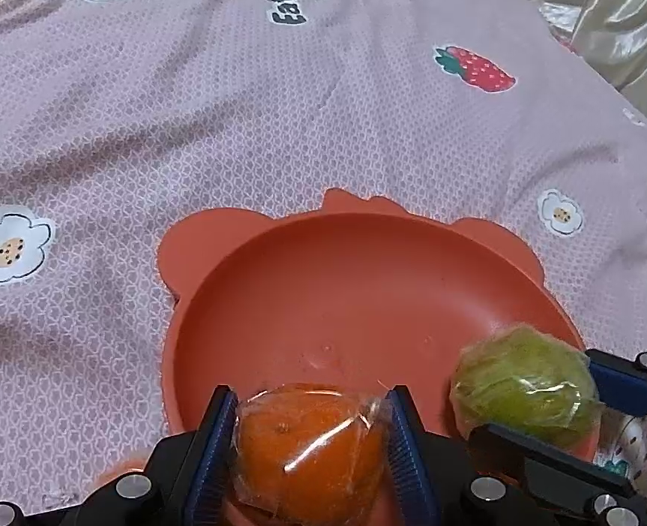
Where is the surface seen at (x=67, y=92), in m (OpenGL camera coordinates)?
(-0.116, 0.080, -0.179)

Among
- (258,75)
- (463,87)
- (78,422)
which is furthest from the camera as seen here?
(463,87)

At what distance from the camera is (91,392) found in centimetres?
12.8

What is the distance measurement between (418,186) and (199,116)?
109 mm

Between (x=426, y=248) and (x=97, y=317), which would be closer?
(x=97, y=317)

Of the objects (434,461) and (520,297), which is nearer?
(434,461)

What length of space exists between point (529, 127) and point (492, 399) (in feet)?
0.722

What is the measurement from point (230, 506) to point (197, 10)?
0.279m

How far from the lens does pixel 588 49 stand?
1.086 metres

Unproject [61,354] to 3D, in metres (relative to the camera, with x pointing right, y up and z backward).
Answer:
(-0.083, -0.028, -0.127)

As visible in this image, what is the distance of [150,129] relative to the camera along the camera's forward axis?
181 mm

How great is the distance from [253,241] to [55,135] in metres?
0.096

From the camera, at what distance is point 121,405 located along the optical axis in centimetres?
12.9

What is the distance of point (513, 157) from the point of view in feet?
0.835

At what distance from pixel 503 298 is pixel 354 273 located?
2.60 inches

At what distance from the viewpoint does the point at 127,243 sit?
156mm

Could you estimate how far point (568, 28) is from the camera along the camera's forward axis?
109.5 centimetres

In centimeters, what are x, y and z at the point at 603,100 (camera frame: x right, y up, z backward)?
(28.8, 17.1, -39.2)

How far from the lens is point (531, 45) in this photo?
40.2 cm

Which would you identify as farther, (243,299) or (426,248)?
(426,248)

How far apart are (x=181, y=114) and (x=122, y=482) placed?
0.162 meters

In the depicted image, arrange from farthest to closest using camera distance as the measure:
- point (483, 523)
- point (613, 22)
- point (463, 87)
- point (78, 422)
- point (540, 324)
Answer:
point (613, 22), point (463, 87), point (540, 324), point (78, 422), point (483, 523)

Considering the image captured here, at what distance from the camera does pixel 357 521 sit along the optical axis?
107mm
